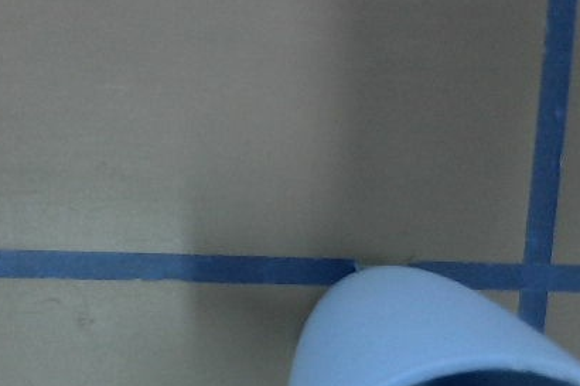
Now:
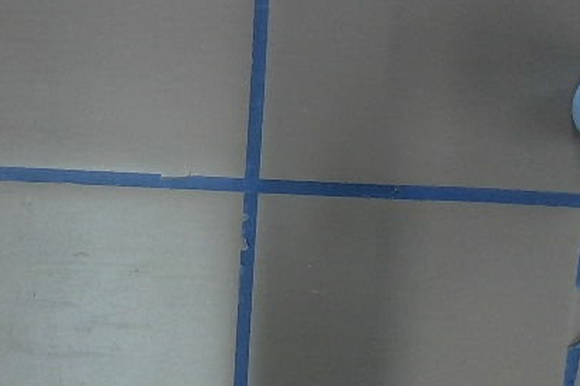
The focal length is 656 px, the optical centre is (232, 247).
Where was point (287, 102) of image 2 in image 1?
out of view
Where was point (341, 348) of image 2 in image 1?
out of view
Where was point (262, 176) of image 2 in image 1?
[560, 256]
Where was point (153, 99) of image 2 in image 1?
[343, 108]
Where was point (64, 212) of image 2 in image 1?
[162, 338]
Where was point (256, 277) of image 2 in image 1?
out of view
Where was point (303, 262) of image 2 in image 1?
out of view
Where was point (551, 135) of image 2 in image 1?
out of view
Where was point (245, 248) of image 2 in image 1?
out of view
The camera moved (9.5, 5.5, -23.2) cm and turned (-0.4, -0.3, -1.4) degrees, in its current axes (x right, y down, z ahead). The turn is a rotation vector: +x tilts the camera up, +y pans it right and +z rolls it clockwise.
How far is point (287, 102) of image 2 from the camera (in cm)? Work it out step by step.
Same point in image 1: out of view, so can't triangulate
Depth ≈ 45.4 cm
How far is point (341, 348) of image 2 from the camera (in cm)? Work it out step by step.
Same point in image 1: out of view, so can't triangulate
Depth ≈ 47.8 cm
